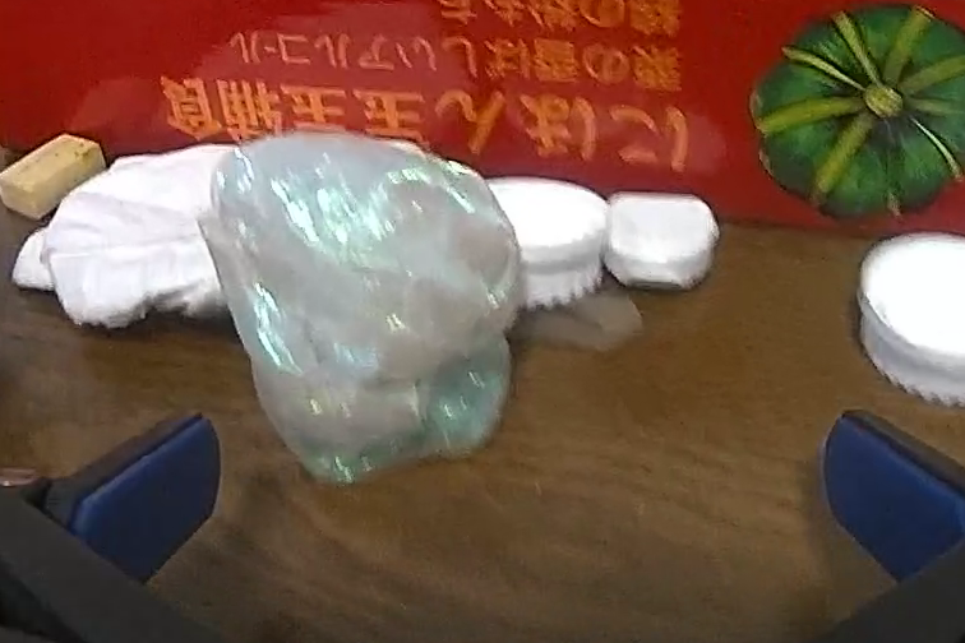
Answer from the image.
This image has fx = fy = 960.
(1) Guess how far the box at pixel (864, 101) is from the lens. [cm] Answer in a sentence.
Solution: Along the camera's viewing axis, the box at pixel (864, 101) is 21.9 cm out.
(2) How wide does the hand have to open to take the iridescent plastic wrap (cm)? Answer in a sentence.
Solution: The true width of the iridescent plastic wrap is 5.4 cm.
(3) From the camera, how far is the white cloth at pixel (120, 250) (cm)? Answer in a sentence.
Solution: Seen from the camera, the white cloth at pixel (120, 250) lies at a depth of 22.5 cm.
